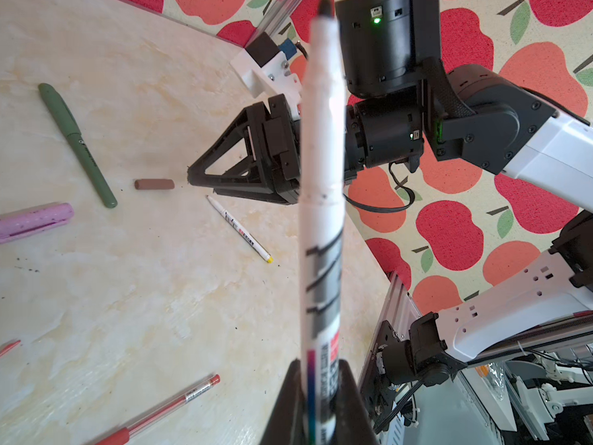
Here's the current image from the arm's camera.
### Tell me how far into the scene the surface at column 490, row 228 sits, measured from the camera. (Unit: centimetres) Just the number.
63.0

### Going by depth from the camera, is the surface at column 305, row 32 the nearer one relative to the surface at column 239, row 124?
No.

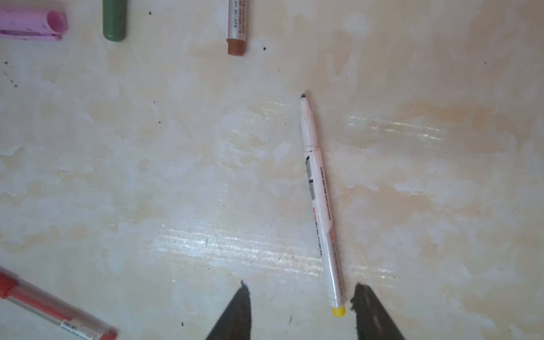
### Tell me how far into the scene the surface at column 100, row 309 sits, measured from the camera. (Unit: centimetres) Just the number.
22.2

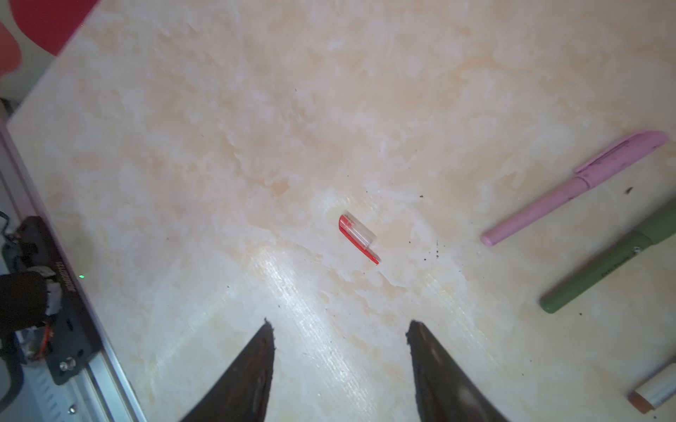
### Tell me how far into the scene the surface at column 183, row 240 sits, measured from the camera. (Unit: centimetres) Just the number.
26.6

